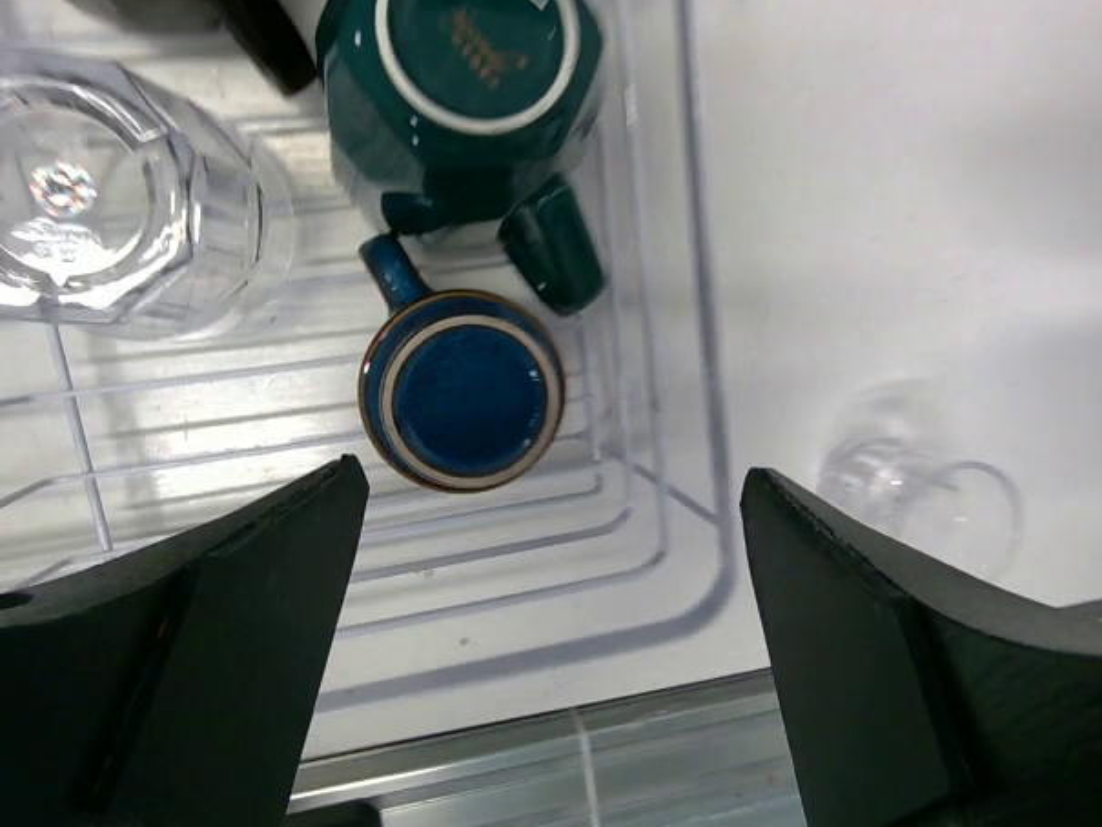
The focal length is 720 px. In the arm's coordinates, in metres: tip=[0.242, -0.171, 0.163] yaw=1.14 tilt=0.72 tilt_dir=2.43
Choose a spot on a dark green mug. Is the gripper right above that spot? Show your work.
Dark green mug: pixel (459, 57)
Spot straight below the gripper: (511, 412)
Error right in the picture ≈ -0.014 m
Error up in the picture ≈ 0.090 m
Picture right, in the arm's axes = (cos(yaw), sin(yaw)) = (cos(1.14), sin(1.14)) = (0.418, 0.909)
Picture up, in the arm's axes = (-sin(yaw), cos(yaw)) = (-0.909, 0.418)
Move = error right * picture right + error up * picture up = -0.014 * (0.418, 0.909) + 0.090 * (-0.909, 0.418) = (-0.088, 0.025) m
Goal = tip + move = (0.242, -0.171) + (-0.088, 0.025) = (0.154, -0.146) m
Length of the move = sqrt((-0.088)^2 + 0.025^2) = 0.091 m
Lined up (within 0.02 m)? 0.091 >= 0.02, so no
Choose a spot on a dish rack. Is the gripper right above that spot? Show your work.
Dish rack: pixel (139, 439)
Spot straight below the gripper: (511, 412)
Error right in the picture ≈ -0.137 m
Error up in the picture ≈ -0.029 m
Picture right, in the arm's axes = (cos(yaw), sin(yaw)) = (cos(1.14), sin(1.14)) = (0.418, 0.909)
Picture up, in the arm's axes = (-sin(yaw), cos(yaw)) = (-0.909, 0.418)
Move = error right * picture right + error up * picture up = -0.137 * (0.418, 0.909) + (-0.029) * (-0.909, 0.418) = (-0.031, -0.137) m
Goal = tip + move = (0.242, -0.171) + (-0.031, -0.137) = (0.211, -0.308) m
Length of the move = sqrt((-0.031)^2 + (-0.137)^2) = 0.140 m
Lined up (within 0.02 m)? 0.140 >= 0.02, so no
